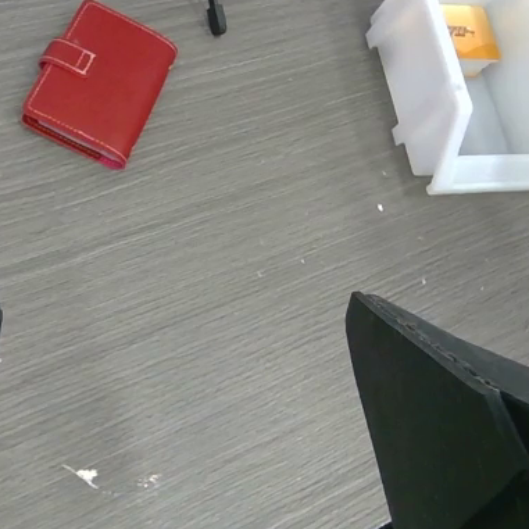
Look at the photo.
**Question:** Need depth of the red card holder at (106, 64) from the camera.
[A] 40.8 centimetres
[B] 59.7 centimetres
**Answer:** [A] 40.8 centimetres

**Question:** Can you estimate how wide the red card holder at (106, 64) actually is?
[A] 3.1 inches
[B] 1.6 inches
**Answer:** [A] 3.1 inches

